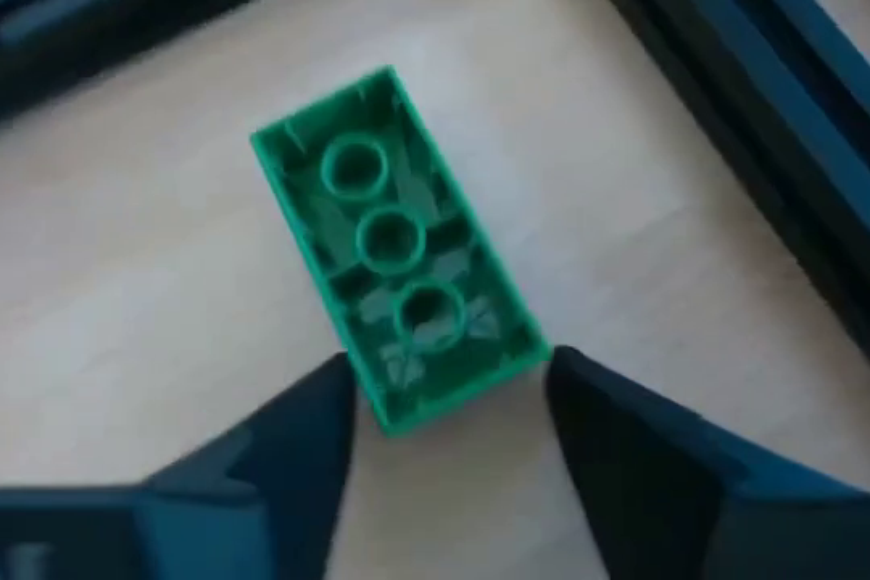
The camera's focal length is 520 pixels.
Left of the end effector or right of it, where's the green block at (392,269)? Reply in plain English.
Hmm, left.

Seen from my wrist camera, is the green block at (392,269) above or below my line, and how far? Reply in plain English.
You need 25 millimetres up.

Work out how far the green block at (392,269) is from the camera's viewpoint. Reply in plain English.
95 millimetres.

